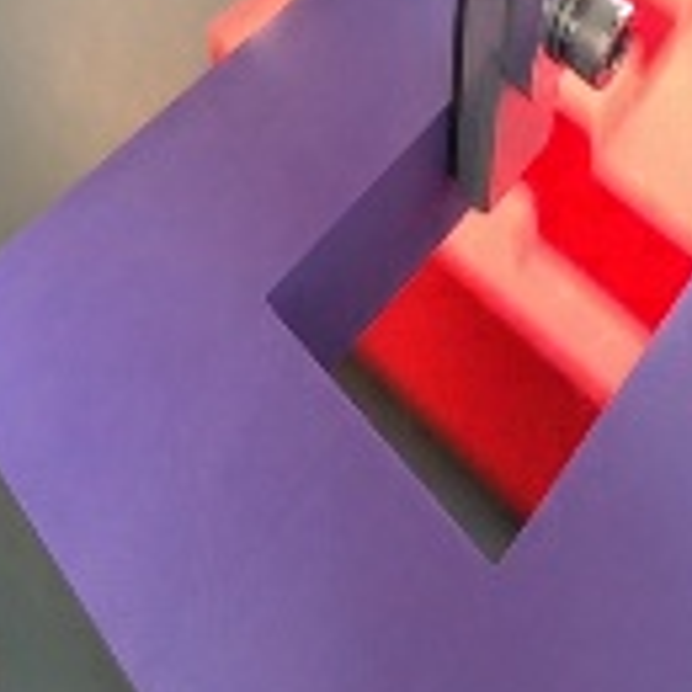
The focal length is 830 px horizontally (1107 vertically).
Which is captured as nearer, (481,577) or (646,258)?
(481,577)

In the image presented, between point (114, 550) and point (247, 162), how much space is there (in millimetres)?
51

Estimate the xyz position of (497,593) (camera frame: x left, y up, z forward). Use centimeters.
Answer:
(-1.9, -2.3, 10.7)

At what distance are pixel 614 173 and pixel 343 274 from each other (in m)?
0.139

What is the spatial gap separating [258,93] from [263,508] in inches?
2.28

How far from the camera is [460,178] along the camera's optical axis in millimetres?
147

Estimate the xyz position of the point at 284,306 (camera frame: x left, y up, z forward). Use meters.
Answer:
(0.009, 0.005, 0.129)

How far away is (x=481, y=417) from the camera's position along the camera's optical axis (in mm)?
231

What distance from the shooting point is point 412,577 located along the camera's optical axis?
4.20 inches

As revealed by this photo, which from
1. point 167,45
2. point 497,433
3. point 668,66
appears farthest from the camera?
point 167,45

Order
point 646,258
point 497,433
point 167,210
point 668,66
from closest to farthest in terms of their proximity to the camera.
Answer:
point 167,210
point 497,433
point 646,258
point 668,66

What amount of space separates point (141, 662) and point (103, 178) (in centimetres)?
5.9

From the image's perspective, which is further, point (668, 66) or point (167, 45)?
point (167, 45)

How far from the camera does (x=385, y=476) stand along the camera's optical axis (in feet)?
0.369

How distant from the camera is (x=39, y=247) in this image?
0.128 m

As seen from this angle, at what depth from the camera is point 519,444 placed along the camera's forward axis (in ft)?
0.741

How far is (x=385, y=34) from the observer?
146 mm

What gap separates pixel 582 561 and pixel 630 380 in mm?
23

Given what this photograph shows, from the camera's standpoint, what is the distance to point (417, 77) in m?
0.141

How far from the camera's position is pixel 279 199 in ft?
0.432

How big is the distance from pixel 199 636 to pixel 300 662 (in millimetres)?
13

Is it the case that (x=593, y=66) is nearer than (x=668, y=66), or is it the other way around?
(x=593, y=66)

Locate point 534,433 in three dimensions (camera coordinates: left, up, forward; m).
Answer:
(-0.050, -0.017, 0.220)
